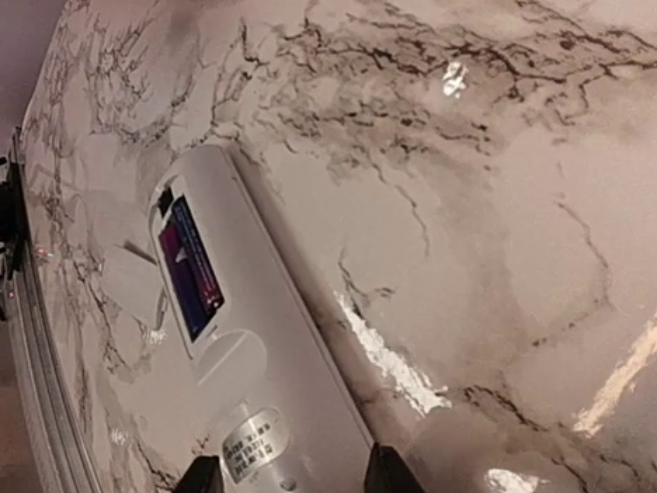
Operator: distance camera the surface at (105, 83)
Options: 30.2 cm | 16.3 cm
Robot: 30.2 cm
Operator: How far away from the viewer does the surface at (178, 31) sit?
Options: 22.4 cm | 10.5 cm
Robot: 22.4 cm
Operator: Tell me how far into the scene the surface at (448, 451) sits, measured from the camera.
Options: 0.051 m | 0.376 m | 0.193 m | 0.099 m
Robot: 0.099 m
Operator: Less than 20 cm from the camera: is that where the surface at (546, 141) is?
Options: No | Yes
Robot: Yes
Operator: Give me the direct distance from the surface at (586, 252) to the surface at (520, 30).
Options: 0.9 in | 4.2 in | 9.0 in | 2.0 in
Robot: 2.0 in
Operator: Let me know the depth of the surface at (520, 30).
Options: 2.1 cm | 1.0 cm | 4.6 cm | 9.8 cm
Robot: 9.8 cm
